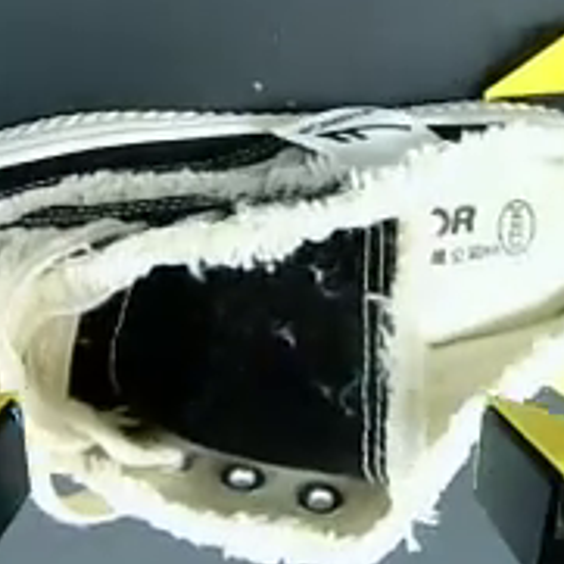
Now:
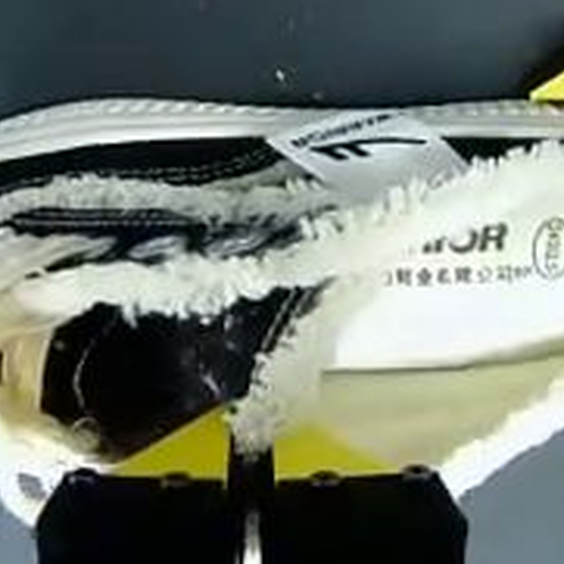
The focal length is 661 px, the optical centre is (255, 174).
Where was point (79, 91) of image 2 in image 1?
[66, 106]
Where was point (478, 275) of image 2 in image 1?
[451, 256]
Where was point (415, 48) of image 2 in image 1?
[381, 57]
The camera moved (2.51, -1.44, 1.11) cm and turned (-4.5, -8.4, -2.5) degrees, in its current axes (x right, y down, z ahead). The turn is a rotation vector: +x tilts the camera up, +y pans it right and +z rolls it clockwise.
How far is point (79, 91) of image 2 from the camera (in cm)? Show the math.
Match in image 1: (66, 106)
Lens distortion: too large to triangulate
Estimated depth ≈ 20.4 cm
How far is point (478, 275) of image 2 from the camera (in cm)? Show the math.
Match in image 1: (451, 256)
Lens distortion: too large to triangulate
Estimated depth ≈ 16.9 cm
